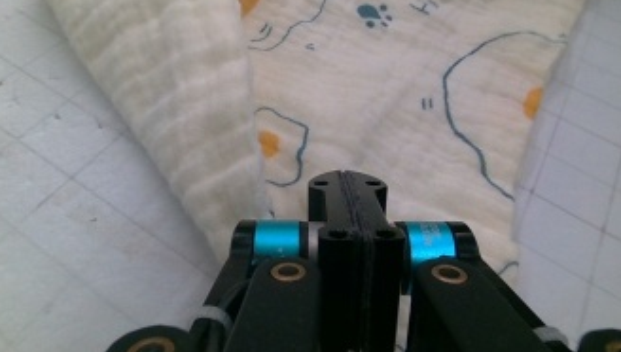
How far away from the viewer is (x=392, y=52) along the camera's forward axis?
164 millimetres

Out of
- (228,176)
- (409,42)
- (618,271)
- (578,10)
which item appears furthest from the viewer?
(578,10)

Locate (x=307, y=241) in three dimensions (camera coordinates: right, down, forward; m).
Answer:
(-0.001, 0.013, 0.079)

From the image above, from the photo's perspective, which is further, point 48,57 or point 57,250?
point 48,57

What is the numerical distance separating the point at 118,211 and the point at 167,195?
0.014 metres

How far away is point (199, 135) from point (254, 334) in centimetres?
5.7

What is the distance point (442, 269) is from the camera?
70 millimetres

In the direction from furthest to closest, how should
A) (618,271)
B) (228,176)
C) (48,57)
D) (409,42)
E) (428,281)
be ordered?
(409,42)
(48,57)
(618,271)
(228,176)
(428,281)

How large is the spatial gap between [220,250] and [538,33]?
0.166 m

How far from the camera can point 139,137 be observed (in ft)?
0.410

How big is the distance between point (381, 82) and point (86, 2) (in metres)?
0.099

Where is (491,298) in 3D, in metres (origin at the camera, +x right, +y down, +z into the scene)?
(0.028, 0.019, 0.062)

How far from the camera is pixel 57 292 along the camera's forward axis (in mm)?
101

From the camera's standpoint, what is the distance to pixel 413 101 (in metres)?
0.150

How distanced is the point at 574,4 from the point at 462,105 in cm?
9.3

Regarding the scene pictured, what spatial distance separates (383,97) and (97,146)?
97 mm

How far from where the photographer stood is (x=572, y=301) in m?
0.116

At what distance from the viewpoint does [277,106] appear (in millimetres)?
141

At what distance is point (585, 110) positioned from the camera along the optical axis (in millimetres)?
158

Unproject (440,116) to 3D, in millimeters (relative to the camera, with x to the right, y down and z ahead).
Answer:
(46, -21, 148)

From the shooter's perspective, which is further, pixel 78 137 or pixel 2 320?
pixel 78 137

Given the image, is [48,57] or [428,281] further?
[48,57]

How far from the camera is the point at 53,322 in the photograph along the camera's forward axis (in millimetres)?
97
